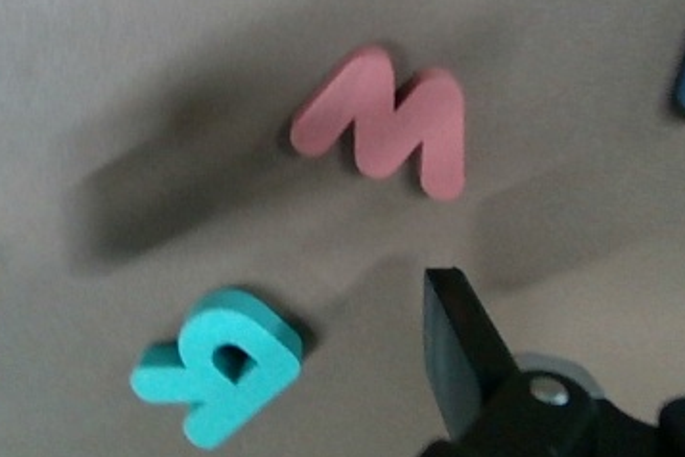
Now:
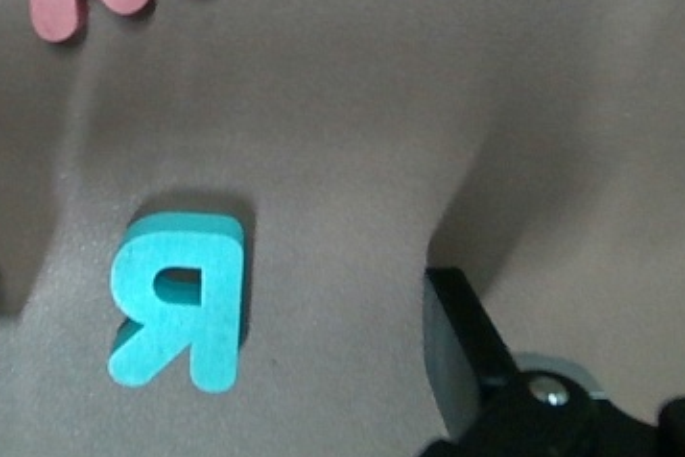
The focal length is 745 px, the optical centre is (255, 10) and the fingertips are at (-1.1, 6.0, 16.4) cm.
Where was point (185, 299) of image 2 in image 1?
[225, 368]
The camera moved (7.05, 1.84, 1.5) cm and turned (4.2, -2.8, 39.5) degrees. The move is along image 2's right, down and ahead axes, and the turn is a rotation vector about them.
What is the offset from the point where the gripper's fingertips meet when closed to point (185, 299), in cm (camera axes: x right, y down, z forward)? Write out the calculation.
Match in image 1: (225, 368)
Lens distortion: small
Corrected for the turn = (225, 368) rotated by (-4.2, 2.8, -39.5) degrees = (522, 358)
Parallax in x = 522 - 185 = 337 px
Pixels from centre = 522 - 255 = 267 px
Depth = (focal length * move right - pixels from centre * move ahead) / parallax = (745 * 7.05 - 267 * 1.5) / 337 = (5252.25 - 400.5) / 337 = 4851.75 / 337 = 14.4 cm
Right of the camera = (x - centre x) * depth / focal length = (185 - 255) * 14.4 / 745 = -1.4 cm
Down from the camera = (y - centre y) * depth / focal length = (299 - 10) * 14.4 / 745 = 5.6 cm
Offset = (right, down, depth) - fingertips = (-1.4, 5.6, 14.4) - (-1.1, 6.0, 16.4) = (-0.3, -0.4, -2.0) cm
Would the fingertips close on that exact spot? yes
